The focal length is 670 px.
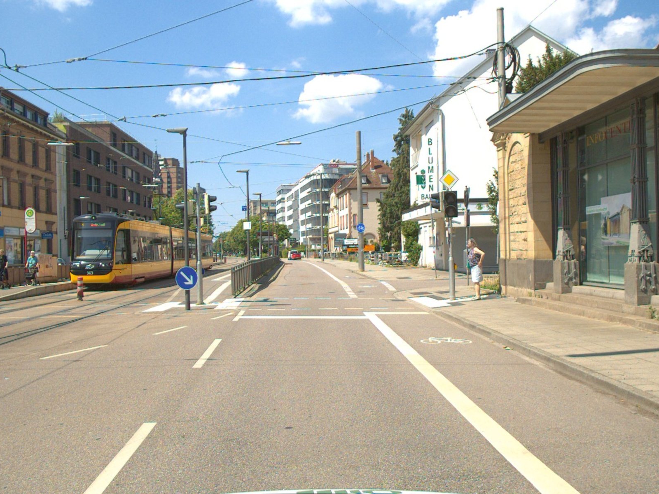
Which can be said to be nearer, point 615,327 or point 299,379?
point 299,379

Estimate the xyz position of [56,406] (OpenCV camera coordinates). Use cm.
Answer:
(-281, 157, 677)

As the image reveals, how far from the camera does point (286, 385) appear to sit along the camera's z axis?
7.81 meters

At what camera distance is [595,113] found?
46.4 feet

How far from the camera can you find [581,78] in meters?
11.6

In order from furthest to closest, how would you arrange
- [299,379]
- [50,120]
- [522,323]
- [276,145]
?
1. [50,120]
2. [276,145]
3. [522,323]
4. [299,379]

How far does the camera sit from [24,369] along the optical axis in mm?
9224

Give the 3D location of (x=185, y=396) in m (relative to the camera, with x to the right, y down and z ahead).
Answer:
(-1.58, 1.55, 7.23)

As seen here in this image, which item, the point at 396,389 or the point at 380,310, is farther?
the point at 380,310

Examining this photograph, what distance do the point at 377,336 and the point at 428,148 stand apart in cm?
3070

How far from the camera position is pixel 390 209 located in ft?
231

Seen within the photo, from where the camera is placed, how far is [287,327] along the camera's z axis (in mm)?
14092

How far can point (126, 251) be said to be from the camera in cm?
3141

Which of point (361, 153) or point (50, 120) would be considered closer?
point (361, 153)

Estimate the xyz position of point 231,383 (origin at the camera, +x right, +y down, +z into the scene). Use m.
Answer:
(-1.18, 1.56, 7.93)

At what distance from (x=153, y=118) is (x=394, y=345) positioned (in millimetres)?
13360

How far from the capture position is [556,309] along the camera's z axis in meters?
15.1

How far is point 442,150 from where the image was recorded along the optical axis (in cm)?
4125

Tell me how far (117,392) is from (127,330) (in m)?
6.68

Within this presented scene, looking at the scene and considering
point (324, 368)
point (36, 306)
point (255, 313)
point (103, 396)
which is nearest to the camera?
point (103, 396)

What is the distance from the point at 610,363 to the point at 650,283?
3960 mm

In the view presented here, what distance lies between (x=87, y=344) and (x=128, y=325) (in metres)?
3.10

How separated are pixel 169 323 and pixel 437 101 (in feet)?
99.2
